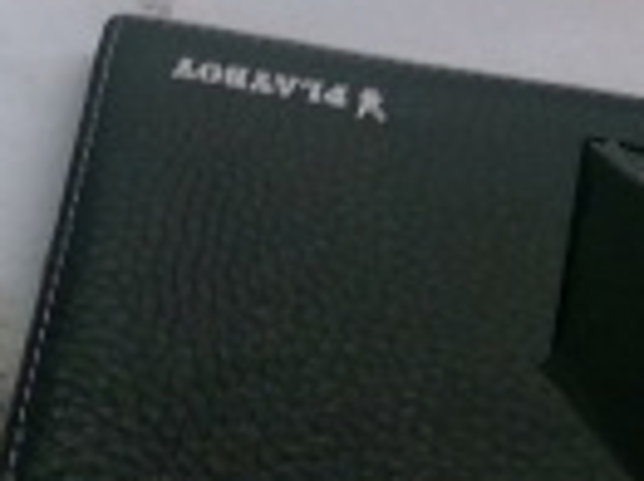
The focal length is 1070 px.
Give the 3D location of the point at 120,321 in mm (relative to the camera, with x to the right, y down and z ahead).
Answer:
(-27, 11, 142)

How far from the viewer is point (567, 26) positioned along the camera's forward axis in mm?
215

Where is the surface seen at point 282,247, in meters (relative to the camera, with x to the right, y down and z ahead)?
(-0.006, 0.001, 0.156)

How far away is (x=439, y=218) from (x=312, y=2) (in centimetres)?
5.9

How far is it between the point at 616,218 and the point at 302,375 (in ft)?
0.179

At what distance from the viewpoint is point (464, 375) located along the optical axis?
147 mm

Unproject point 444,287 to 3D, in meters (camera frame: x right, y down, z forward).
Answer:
(0.017, 0.006, 0.157)

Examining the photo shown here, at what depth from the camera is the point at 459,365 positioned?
14.7 cm

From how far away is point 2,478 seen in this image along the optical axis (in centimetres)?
12.5

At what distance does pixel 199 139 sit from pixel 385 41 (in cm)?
5.1

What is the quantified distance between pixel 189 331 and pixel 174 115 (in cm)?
4.0

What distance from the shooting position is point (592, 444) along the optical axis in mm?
137

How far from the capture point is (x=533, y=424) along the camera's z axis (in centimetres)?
13.9

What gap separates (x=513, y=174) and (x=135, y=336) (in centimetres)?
6.9

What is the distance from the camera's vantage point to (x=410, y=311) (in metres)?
0.154

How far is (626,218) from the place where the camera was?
101 millimetres

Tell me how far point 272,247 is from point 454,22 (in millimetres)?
76

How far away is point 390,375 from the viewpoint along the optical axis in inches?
5.78
